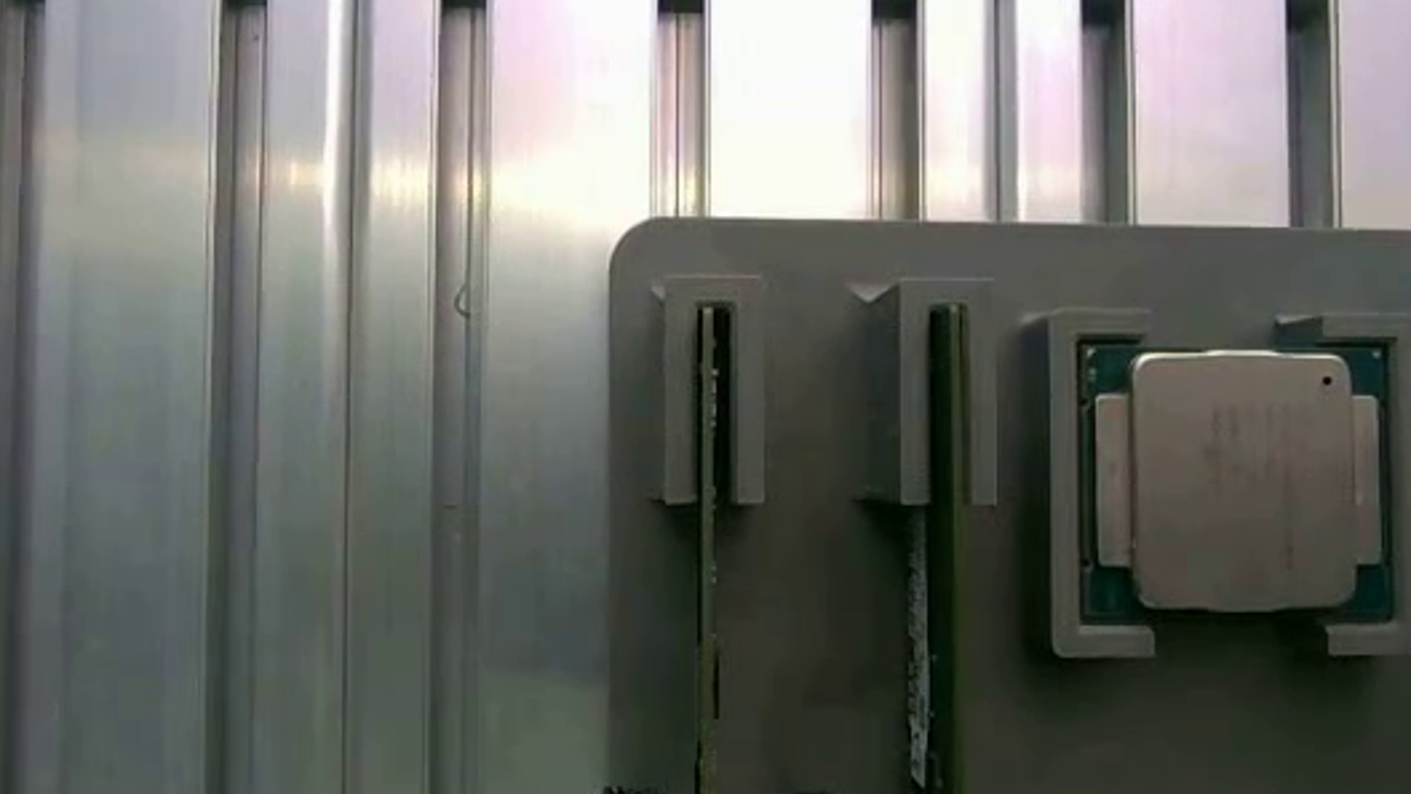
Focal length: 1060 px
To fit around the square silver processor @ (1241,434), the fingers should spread 3.8 cm.
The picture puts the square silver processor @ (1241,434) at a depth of 17.3 cm.
